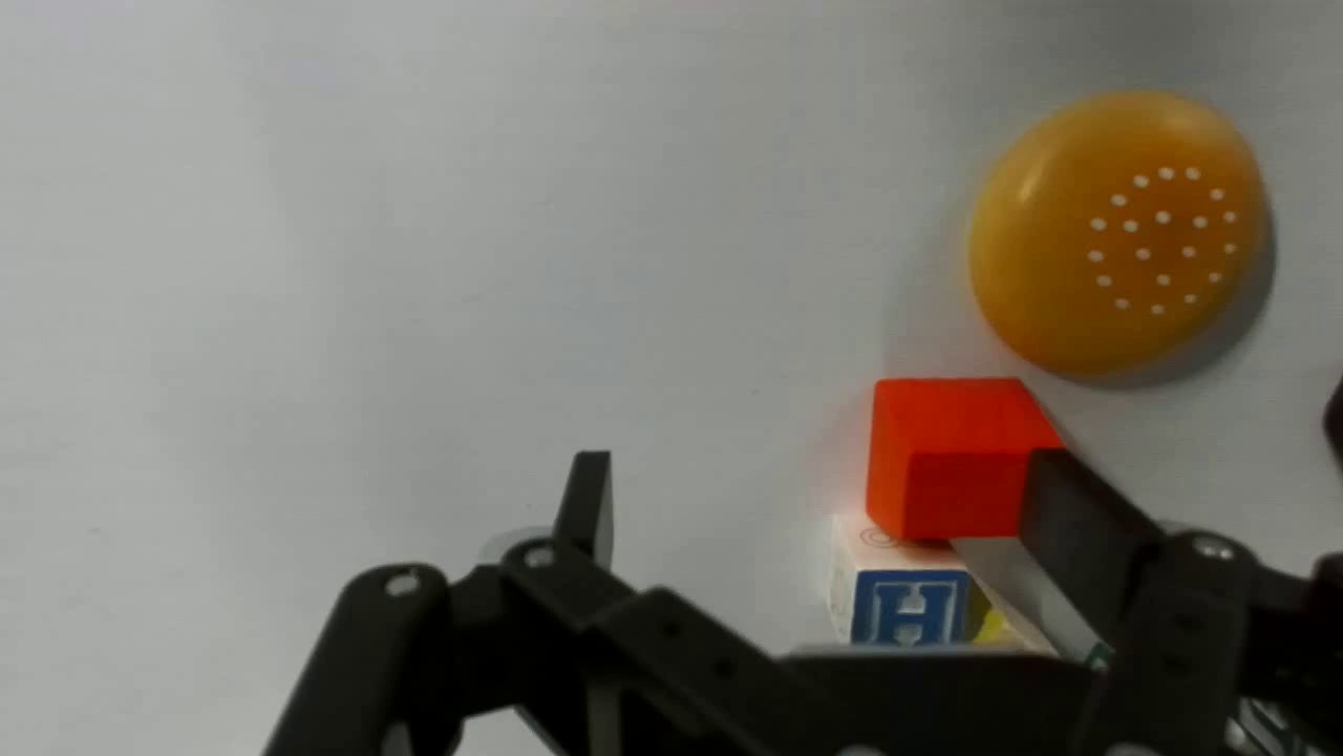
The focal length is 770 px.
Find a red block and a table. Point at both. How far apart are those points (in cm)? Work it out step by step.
Red block: at (956, 458), depth: about 17.7 cm
Table: at (441, 263), depth: about 19.6 cm
Gap in the image plane: about 13.3 cm
Depth gap = 19.6 - 17.7 = 1.9 cm
Distance = sqrt(gap in the image plane^2 + depth gap^2) = sqrt(13.3^2 + 1.9^2) = 13.4 cm
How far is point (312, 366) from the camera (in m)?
0.20
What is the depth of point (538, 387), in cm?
20.7
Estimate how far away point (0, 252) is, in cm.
19.5
